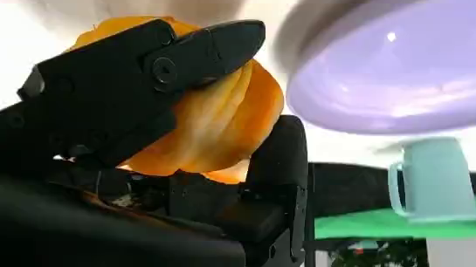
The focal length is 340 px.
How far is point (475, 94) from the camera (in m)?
0.255
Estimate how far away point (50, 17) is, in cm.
17.8
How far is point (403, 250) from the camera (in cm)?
405.4
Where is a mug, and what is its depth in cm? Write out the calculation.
Pixel: (433, 167)
Edge pixels: (388, 192), (469, 175)
Apparent span = √((469 − 388)² + (192 − 175)²) = 83 px
True span ≈ 9.3 cm
Depth = focal length × true span / apparent span = 340 × 9.3 / 83 = 38.1 cm
